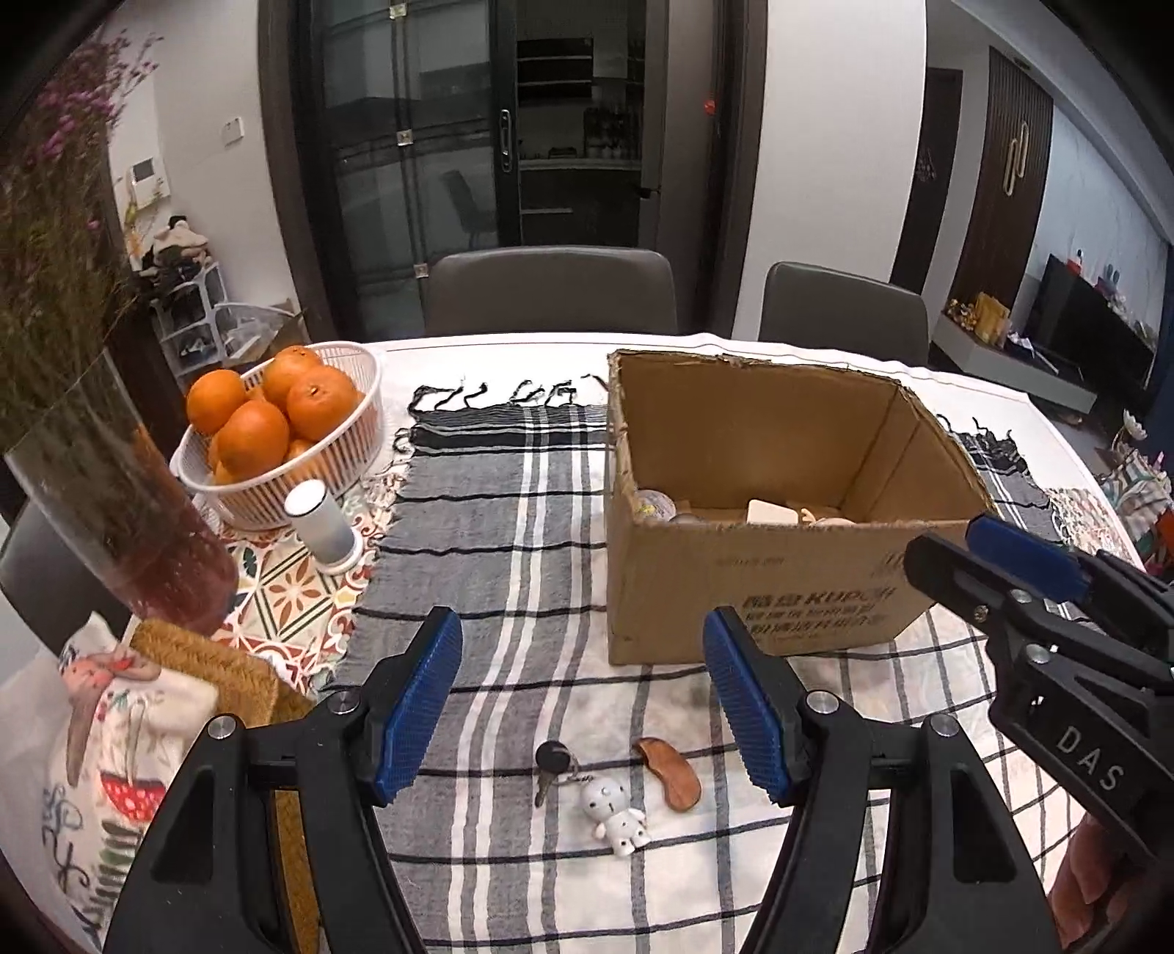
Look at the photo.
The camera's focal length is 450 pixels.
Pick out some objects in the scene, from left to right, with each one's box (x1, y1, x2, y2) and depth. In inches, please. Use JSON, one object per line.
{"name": "white plastic basket", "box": [171, 341, 384, 531], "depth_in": 14.8}
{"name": "orange fruit", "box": [186, 369, 246, 436], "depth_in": 13.9}
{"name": "orange fruit", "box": [217, 401, 290, 481], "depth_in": 11.7}
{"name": "orange fruit", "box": [262, 346, 322, 411], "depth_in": 14.1}
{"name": "orange fruit", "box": [285, 438, 326, 482], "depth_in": 13.7}
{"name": "orange fruit", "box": [286, 365, 360, 442], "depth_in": 13.2}
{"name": "plaid tablecloth", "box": [338, 405, 1082, 954], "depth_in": 14.8}
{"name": "dark gray chair", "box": [425, 247, 677, 335], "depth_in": 23.8}
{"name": "dark gray chair", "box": [441, 170, 497, 251], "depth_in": 50.2}
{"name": "white figurine keychain", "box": [580, 776, 652, 857], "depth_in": 8.2}
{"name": "cardboard box", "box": [607, 351, 993, 665], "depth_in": 12.8}
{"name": "dark gray chair", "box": [759, 262, 930, 366], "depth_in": 24.8}

